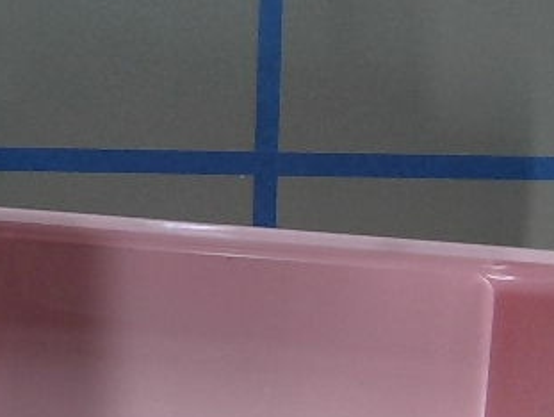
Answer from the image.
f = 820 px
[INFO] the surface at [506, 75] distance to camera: 36.6 cm
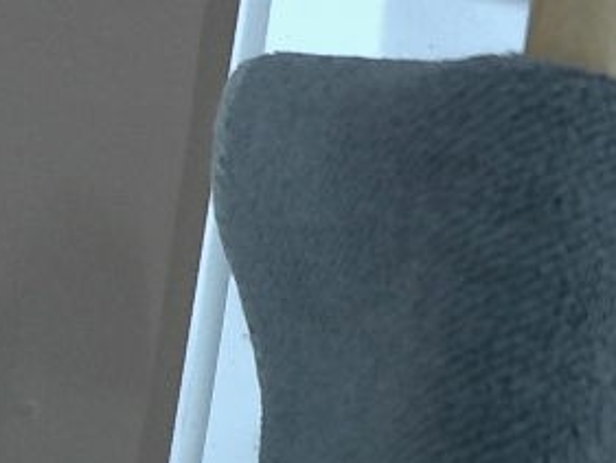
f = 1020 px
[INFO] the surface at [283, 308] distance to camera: 14.9 cm
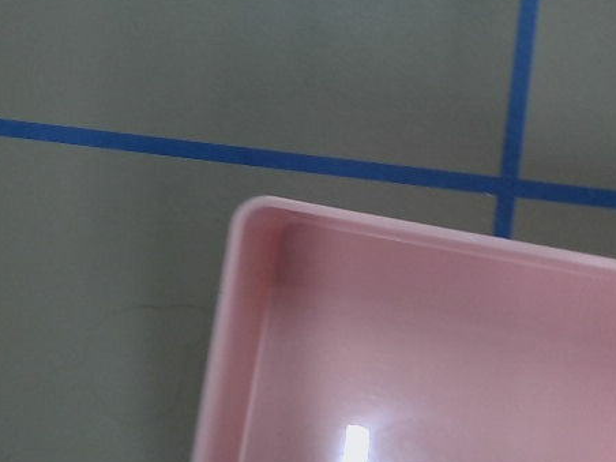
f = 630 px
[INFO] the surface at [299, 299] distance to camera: 36.1 cm
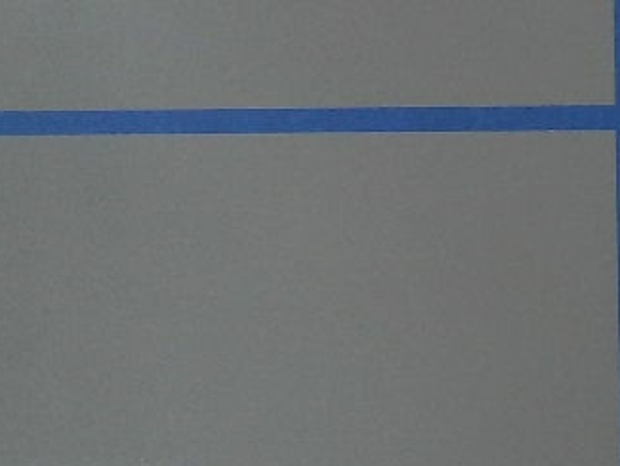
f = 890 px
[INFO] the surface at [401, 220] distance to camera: 35.0 cm
